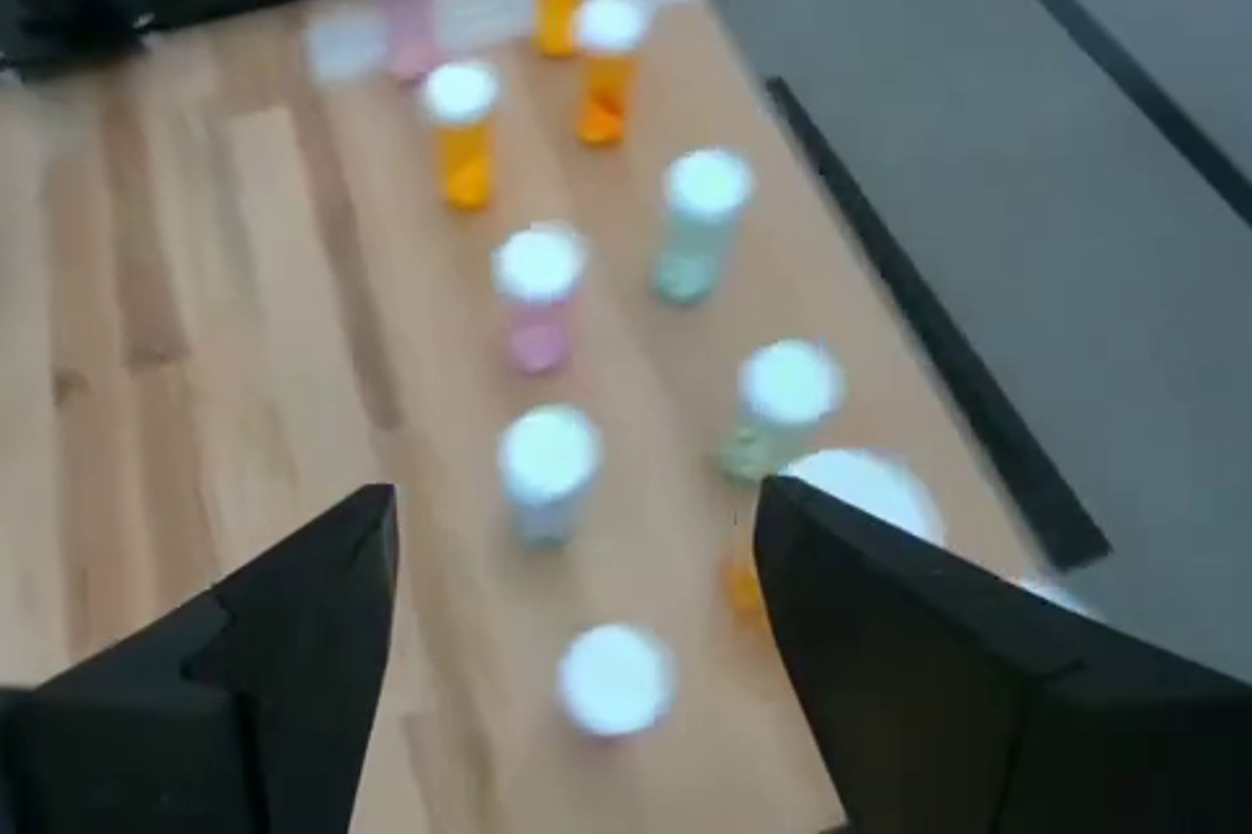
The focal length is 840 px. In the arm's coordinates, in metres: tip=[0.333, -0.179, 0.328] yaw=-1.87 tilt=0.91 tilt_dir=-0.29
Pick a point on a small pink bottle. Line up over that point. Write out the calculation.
Small pink bottle: pixel (544, 253)
Spot straight below the gripper: (546, 732)
Offset right in the image: about 0.001 m
Offset up in the image: about 0.137 m
Image right, in the arm's axes = (cos(yaw), sin(yaw)) = (cos(-1.87), sin(-1.87)) = (-0.295, -0.956)
Image up, in the arm's axes = (-sin(yaw), cos(yaw)) = (0.956, -0.295)
Move = offset right * image right + offset up * image up = 0.001 * (-0.295, -0.956) + 0.137 * (0.956, -0.295) = (0.131, -0.041) m
New position = tip + move = (0.333, -0.179) + (0.131, -0.041) = (0.464, -0.220) m
Length of the move = sqrt(0.131^2 + (-0.041)^2) = 0.137 m
Lined up to begin with (within 0.02 m)? 0.137 >= 0.02, so no
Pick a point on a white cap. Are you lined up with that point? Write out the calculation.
White cap: pixel (619, 680)
Spot straight below the gripper: (546, 732)
Offset right in the image: about 0.017 m
Offset up in the image: about 0.004 m
Image right, in the arm's axes = (cos(yaw), sin(yaw)) = (cos(-1.87), sin(-1.87)) = (-0.295, -0.956)
Image up, in the arm's axes = (-sin(yaw), cos(yaw)) = (0.956, -0.295)
Move = offset right * image right + offset up * image up = 0.017 * (-0.295, -0.956) + 0.004 * (0.956, -0.295) = (-0.001, -0.017) m
New position = tip + move = (0.333, -0.179) + (-0.001, -0.017) = (0.332, -0.196) m
Length of the move = sqrt((-0.001)^2 + (-0.017)^2) = 0.017 m
Lined up (within 0.02 m)? 0.017 < 0.02, so yes
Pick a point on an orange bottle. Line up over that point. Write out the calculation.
Orange bottle: pixel (611, 27)
Spot straight below the gripper: (546, 732)
Offset right in the image: about 0.030 m
Offset up in the image: about 0.246 m
Image right, in the arm's axes = (cos(yaw), sin(yaw)) = (cos(-1.87), sin(-1.87)) = (-0.295, -0.956)
Image up, in the arm's axes = (-sin(yaw), cos(yaw)) = (0.956, -0.295)
Move = offset right * image right + offset up * image up = 0.030 * (-0.295, -0.956) + 0.246 * (0.956, -0.295) = (0.226, -0.101) m
New position = tip + move = (0.333, -0.179) + (0.226, -0.101) = (0.559, -0.280) m
Length of the move = sqrt(0.226^2 + (-0.101)^2) = 0.248 m
Lined up to begin with (within 0.02 m)? 0.248 >= 0.02, so no
